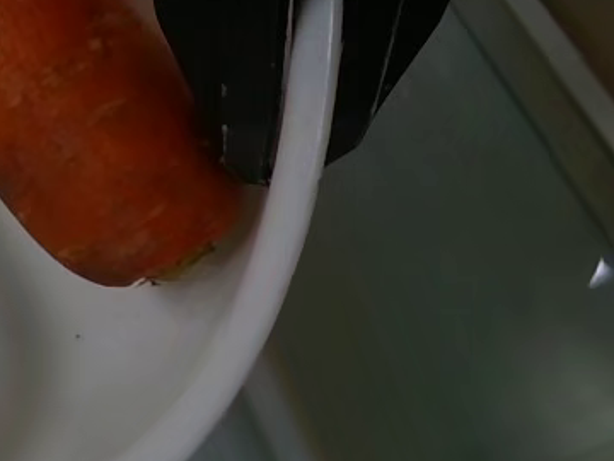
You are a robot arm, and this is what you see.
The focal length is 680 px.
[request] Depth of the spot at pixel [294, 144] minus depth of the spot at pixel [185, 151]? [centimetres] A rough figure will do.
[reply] -2
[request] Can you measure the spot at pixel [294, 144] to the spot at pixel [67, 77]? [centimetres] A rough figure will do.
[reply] 4
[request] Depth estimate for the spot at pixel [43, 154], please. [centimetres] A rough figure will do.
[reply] 9
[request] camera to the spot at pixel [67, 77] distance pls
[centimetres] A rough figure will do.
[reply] 9
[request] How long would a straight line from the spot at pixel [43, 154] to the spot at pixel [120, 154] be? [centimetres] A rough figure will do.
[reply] 1
